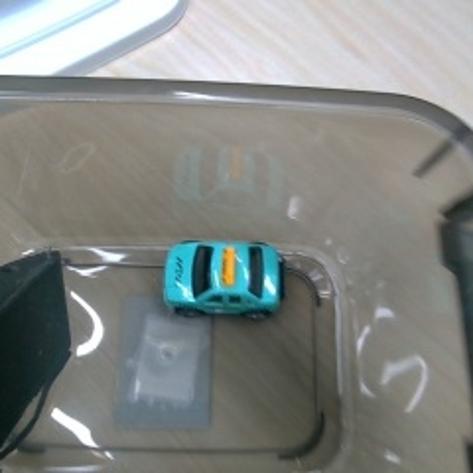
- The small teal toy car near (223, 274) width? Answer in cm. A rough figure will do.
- 4 cm
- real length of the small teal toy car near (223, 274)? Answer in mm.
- 63 mm
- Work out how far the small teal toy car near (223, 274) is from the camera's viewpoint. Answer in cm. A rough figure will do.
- 22 cm
